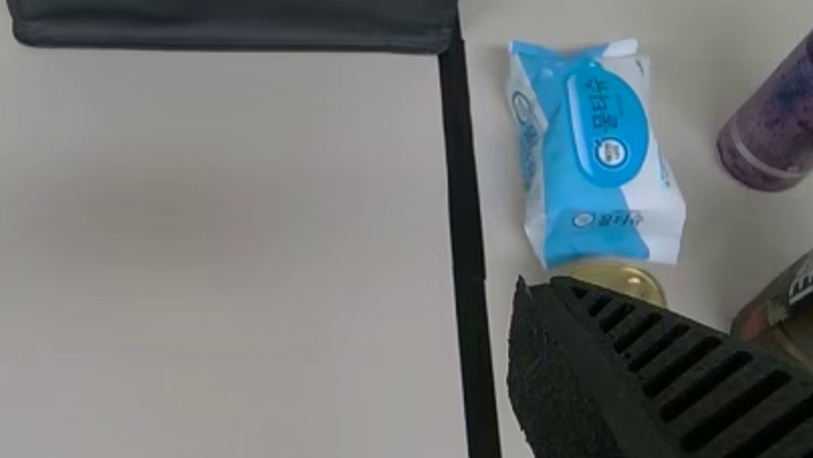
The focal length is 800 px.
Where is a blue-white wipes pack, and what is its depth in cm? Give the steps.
Location: (606, 200)
Opposite edges: (522, 163), (655, 144)
Size in the image = sqrt((655 - 522)^2 + (163 - 144)^2) = 134 px
Real size: about 7.5 cm
Distance = focal length * real size / size in the image = 800 * 7.5 / 134 = 44.8 cm
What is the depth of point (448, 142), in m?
0.52
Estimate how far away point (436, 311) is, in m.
0.47
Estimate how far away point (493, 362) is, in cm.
45.3
